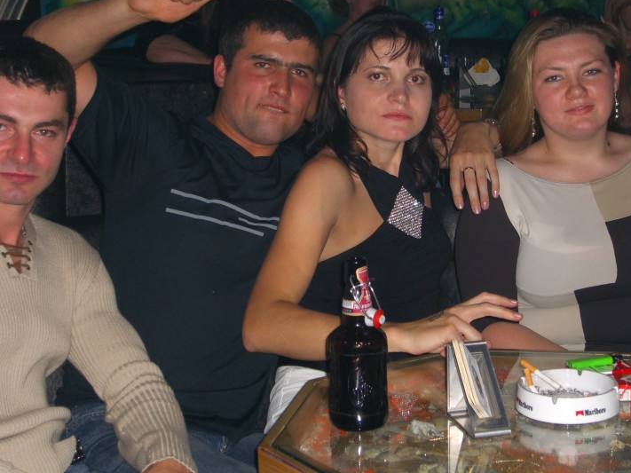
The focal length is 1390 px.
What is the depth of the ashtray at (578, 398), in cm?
188.2
